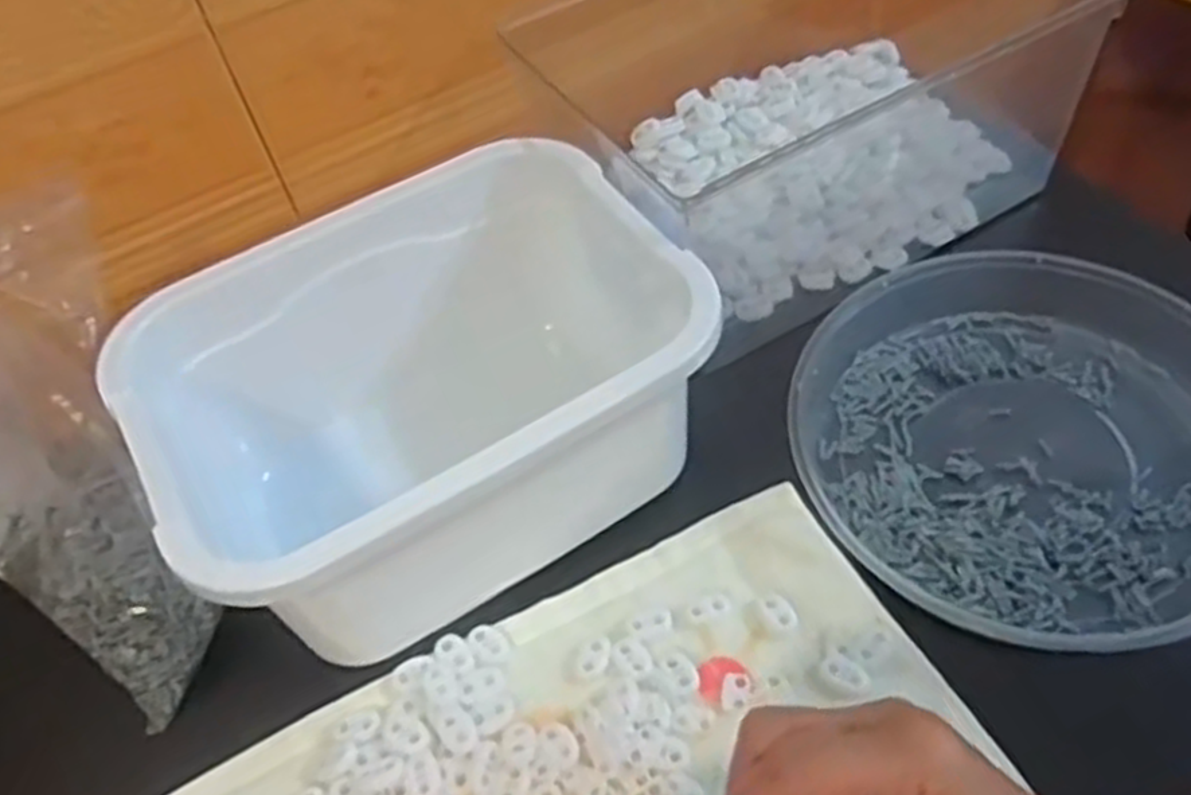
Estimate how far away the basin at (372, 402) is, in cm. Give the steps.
Opposite edges: (154, 538), (704, 262)
Physical size ≈ 31.0 cm
Size in the image = sqrt((704 - 154)^2 + (538 - 262)^2) = 615 px
Focal length ≈ 1010 px
Depth = focal length * physical size / size in the image = 1010 * 31.0 / 615 = 50.9 cm
